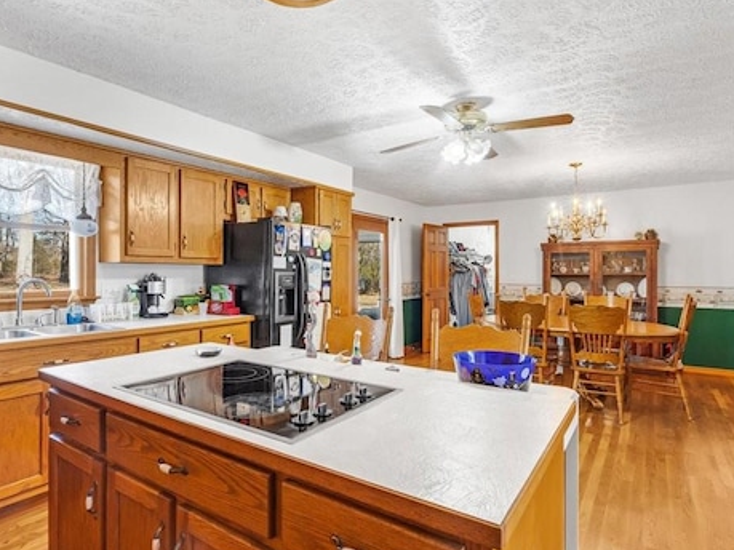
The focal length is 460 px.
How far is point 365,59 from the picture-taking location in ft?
7.50

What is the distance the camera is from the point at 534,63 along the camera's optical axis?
2362mm

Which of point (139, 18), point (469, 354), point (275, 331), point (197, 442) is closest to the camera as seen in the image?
point (197, 442)

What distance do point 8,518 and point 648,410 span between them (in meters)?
4.72

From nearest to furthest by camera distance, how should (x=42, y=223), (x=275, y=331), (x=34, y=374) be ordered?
(x=34, y=374)
(x=42, y=223)
(x=275, y=331)

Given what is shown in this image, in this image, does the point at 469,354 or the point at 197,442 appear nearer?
the point at 197,442

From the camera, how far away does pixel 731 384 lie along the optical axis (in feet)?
16.9

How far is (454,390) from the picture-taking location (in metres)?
1.41

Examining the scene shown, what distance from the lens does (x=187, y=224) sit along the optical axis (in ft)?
11.2

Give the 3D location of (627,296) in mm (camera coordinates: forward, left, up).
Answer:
(5697, -3095, -256)

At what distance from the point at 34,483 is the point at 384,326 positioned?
1.97m

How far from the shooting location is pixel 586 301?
535 centimetres

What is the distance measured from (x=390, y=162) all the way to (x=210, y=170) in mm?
1670

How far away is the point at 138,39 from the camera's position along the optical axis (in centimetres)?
207

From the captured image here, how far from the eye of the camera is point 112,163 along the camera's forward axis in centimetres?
298

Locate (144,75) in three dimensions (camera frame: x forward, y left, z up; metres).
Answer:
(2.47, 1.23, 1.10)

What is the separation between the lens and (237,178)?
3.79 meters

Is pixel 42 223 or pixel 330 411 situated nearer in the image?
pixel 330 411

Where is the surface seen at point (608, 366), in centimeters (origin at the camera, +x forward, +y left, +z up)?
(416, -209, -80)

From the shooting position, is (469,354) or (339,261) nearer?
(469,354)

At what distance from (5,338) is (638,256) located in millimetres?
6257

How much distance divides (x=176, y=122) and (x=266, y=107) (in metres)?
0.60

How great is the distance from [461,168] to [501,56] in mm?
2337
